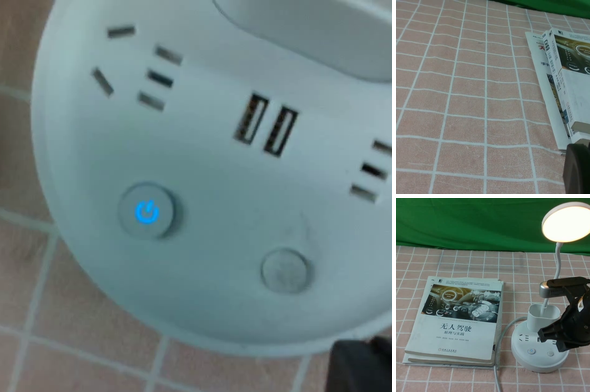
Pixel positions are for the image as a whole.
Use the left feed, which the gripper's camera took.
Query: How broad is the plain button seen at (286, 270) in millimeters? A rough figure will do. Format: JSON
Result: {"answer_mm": 15}
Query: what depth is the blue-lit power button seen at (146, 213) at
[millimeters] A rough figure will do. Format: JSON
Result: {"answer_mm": 163}
